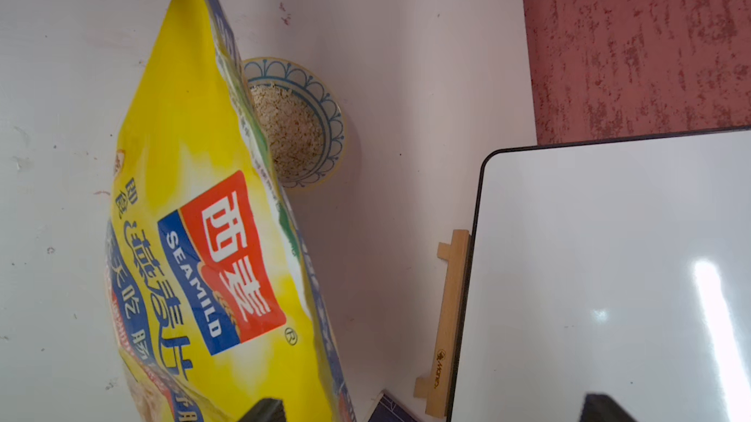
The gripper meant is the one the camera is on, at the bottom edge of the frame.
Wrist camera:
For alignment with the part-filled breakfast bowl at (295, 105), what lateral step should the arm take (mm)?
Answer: left by 138
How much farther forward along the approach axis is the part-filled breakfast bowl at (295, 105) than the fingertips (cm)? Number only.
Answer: 31.1
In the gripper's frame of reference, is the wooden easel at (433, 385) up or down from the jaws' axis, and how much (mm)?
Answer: down by 240
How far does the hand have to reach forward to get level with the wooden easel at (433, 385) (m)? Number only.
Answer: 0.207
